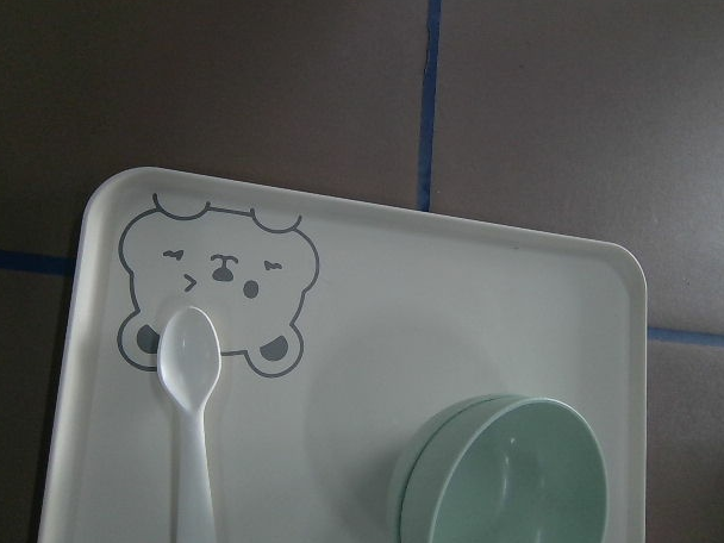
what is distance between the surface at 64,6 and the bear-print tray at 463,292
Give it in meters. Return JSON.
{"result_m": 0.291}

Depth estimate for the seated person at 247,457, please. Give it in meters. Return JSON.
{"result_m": null}

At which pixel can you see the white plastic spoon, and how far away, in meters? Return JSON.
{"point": [189, 412], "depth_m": 0.299}

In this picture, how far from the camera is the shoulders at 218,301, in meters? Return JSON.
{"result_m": null}

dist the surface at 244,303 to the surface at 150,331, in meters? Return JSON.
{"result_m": 0.053}

